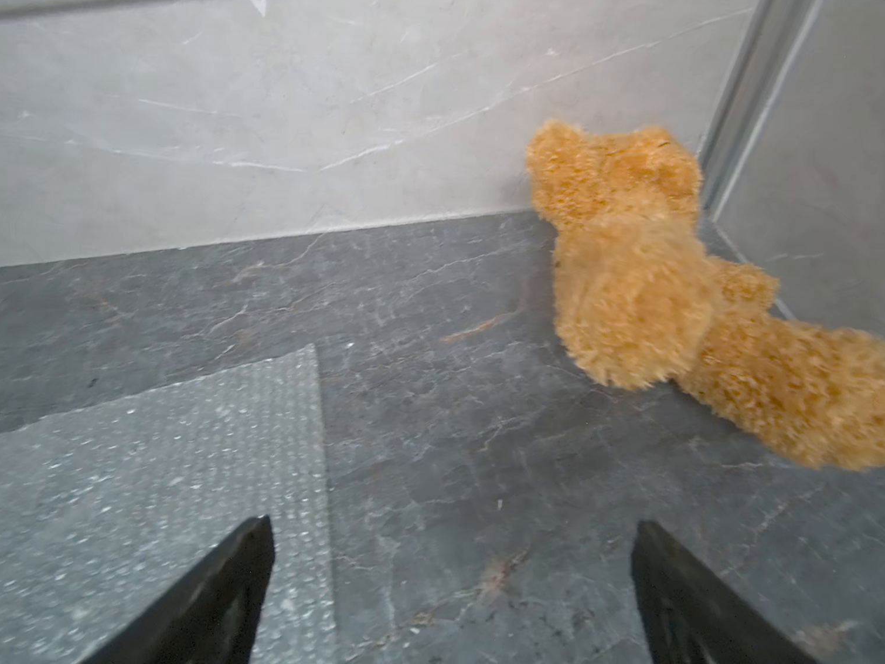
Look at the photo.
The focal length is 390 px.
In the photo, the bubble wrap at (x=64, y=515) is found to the left of the gripper.
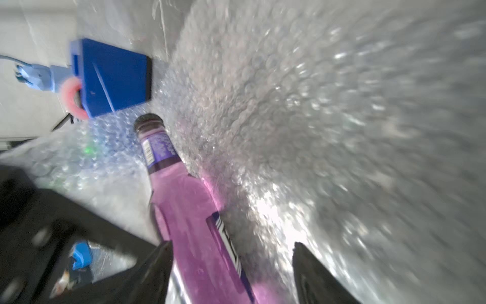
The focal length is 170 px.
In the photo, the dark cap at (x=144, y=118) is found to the left of the gripper.
